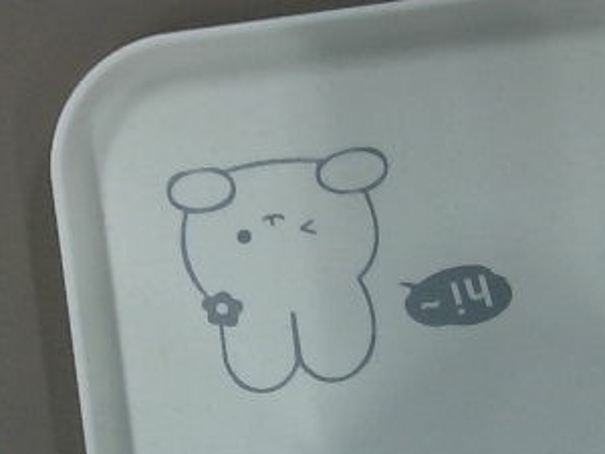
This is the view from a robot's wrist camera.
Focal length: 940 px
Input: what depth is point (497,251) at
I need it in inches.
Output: 10.5in.
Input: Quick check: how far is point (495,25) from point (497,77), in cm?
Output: Best guess: 1.4cm.
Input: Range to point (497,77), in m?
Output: Close to 0.267m.
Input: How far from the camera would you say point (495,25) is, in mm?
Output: Approximately 265mm.
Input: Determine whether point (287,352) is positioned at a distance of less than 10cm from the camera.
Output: no
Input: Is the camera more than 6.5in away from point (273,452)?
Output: yes
